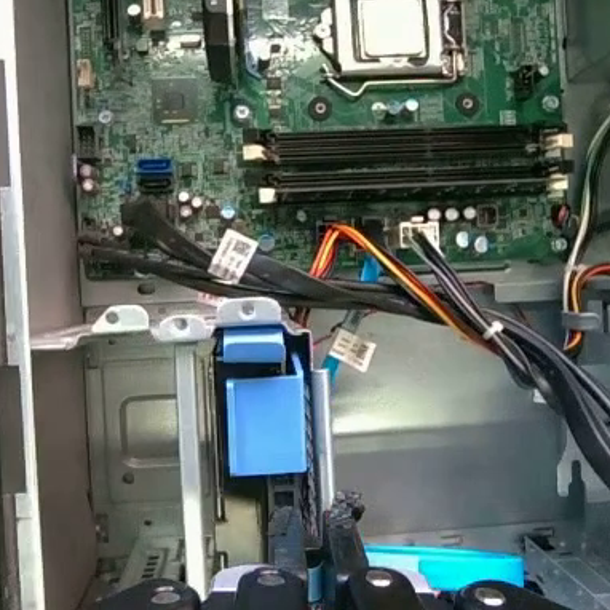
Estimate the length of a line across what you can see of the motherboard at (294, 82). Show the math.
Actual span ≈ 24.4 cm
Edge pixels: (74, 82), (561, 82)
Apparent span = 561 - 74 = 487 px
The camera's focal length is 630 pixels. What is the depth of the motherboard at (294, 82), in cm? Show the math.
Depth = focal length × actual span / apparent span = 630 × 24.4 / 487 = 31.6 cm
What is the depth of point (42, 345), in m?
0.165
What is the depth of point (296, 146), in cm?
30.3
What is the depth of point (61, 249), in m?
0.273
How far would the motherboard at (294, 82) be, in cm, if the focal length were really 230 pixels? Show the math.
Depth = focal length × actual span / apparent span = 230 × 24.4 / 487 = 11.5 cm
